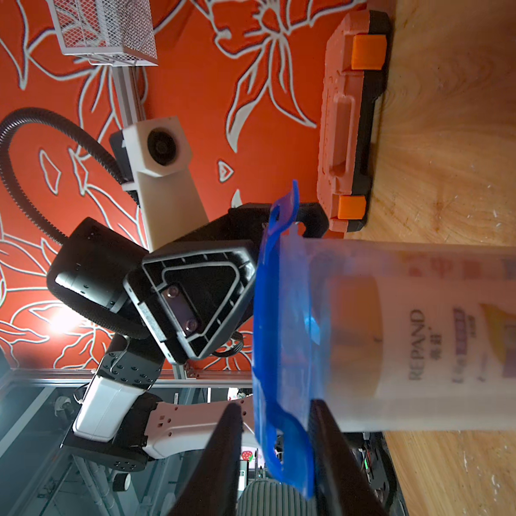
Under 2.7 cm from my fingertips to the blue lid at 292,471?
yes
